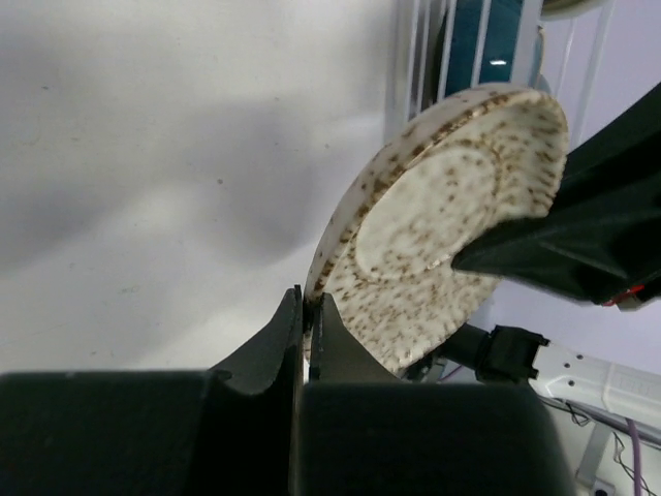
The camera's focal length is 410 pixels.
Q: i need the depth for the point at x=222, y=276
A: 25.5cm
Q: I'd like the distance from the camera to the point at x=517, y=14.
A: 31.9cm
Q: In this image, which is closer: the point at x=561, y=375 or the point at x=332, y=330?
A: The point at x=332, y=330
